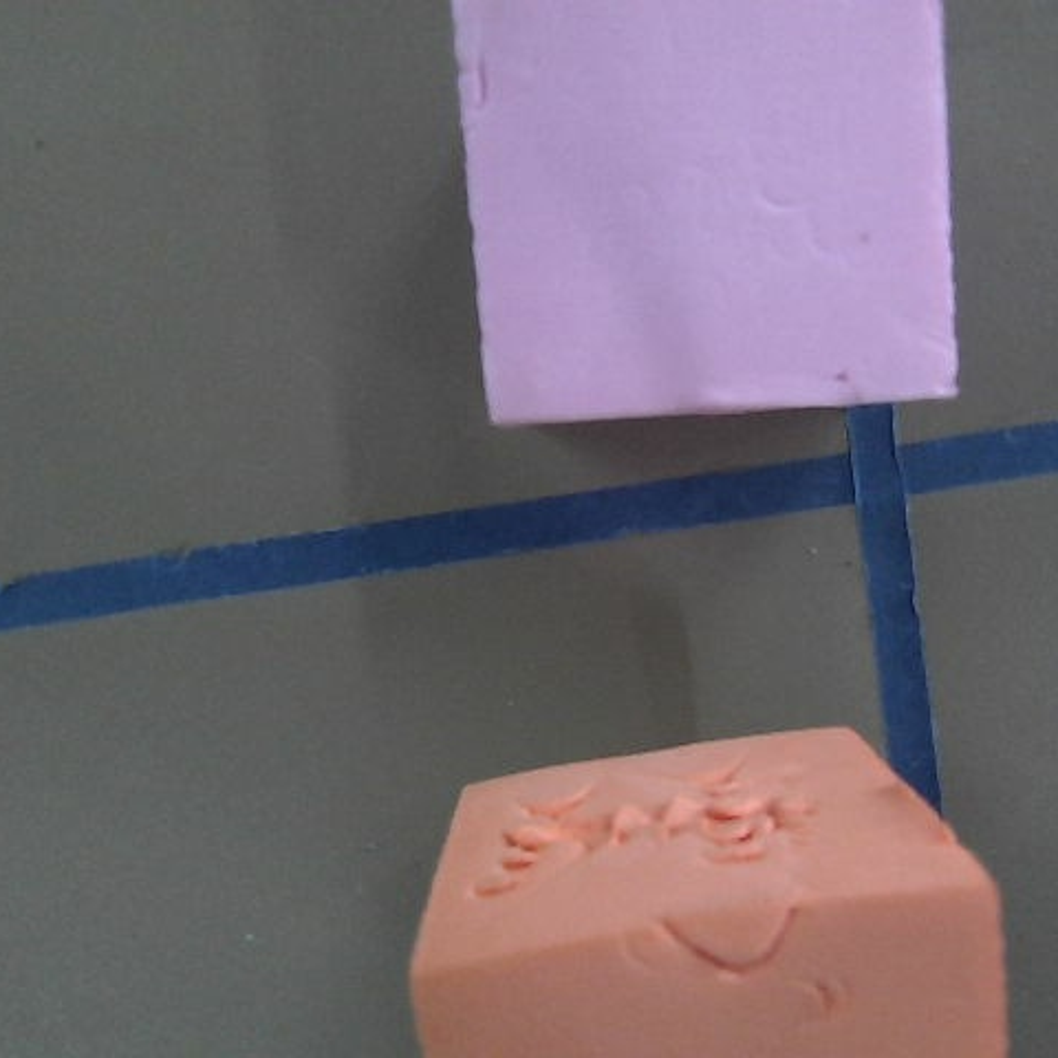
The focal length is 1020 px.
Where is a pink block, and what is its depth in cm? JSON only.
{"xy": [710, 177], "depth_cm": 12.9}
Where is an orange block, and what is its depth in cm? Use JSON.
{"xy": [743, 898], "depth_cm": 10.7}
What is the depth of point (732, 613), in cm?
19.3
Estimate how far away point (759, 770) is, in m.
0.14
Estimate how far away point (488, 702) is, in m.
0.19
